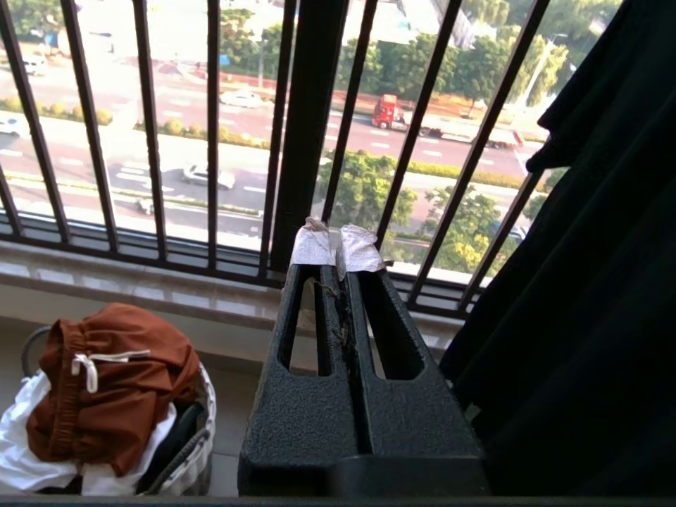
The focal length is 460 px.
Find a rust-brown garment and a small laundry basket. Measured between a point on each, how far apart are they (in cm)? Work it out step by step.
Rust-brown garment: pixel (87, 427), depth ≈ 76.0 cm
Small laundry basket: pixel (184, 477), depth ≈ 80.3 cm
Gap across the image ≈ 18.6 cm
Depth gap = 80.3 − 76.0 = 4.3 cm
Distance = √(gap across the image² + depth gap²) = √(18.6² + 4.3²) = 19.1 cm
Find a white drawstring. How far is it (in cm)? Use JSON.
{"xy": [84, 360], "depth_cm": 79.2}
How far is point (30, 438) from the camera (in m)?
0.769
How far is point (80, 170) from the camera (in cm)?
109.2
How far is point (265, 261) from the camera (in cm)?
111.7
